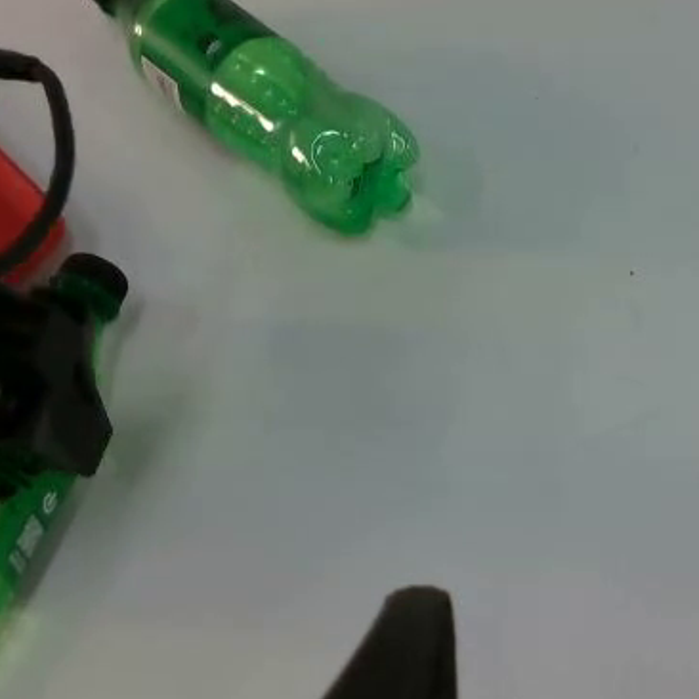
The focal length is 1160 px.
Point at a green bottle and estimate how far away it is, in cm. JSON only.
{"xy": [340, 151], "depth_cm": 52.1}
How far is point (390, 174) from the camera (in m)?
0.536
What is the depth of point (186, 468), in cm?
47.4
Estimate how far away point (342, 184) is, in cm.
52.4
